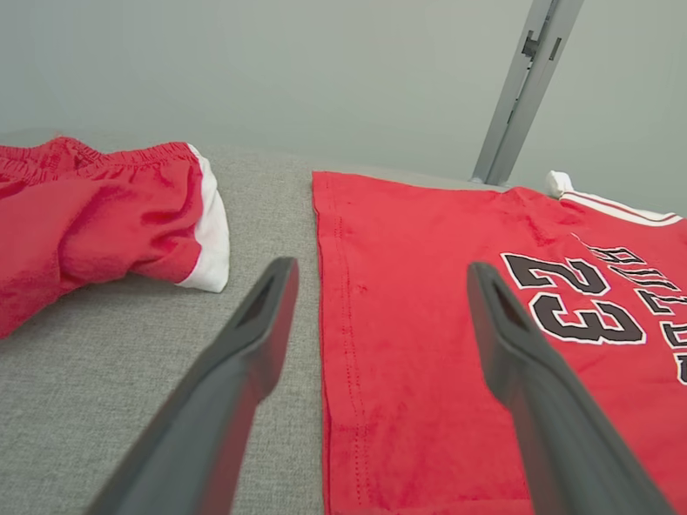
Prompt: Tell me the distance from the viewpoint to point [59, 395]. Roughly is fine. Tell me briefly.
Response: About 19 centimetres from the camera.

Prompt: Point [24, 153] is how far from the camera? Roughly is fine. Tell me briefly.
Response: Approximately 32 centimetres.

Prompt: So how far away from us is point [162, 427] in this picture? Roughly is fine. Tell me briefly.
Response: About 7 centimetres from the camera.

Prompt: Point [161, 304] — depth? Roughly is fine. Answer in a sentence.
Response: Its depth is about 24 centimetres.

